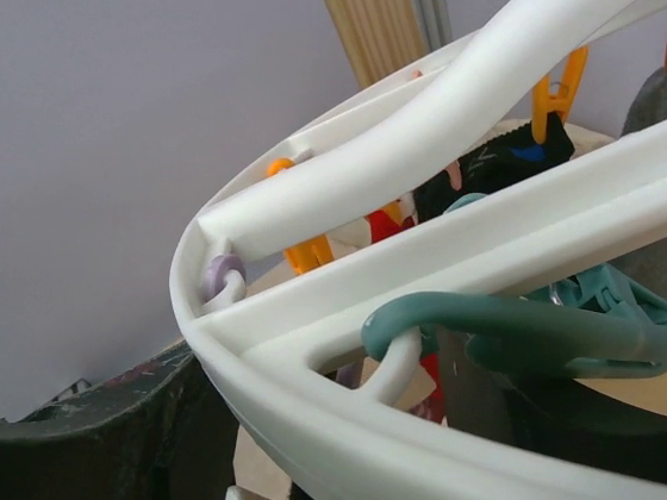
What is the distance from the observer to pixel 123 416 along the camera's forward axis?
0.240 feet

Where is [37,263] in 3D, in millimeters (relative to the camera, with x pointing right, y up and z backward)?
(-365, -17, -653)

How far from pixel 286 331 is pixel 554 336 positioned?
5.0cm

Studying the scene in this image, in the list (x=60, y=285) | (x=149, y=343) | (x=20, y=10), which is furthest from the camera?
(x=149, y=343)

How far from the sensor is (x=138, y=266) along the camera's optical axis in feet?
2.38

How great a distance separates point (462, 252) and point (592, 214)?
0.02 meters

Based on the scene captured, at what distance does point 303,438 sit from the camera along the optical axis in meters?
0.08

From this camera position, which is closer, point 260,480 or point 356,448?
point 356,448

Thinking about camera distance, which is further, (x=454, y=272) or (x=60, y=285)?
(x=60, y=285)

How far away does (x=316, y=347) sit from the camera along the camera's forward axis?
3.77 inches

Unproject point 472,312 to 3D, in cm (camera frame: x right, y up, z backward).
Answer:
(2.4, -1.1, -8.8)

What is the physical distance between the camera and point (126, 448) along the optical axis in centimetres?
6.6

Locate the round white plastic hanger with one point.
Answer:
[523,233]

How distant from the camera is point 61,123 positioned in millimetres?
589

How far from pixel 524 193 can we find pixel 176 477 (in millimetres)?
75

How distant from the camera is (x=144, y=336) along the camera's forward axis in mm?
788

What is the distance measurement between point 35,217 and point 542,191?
26.10 inches

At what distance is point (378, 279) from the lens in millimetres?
97
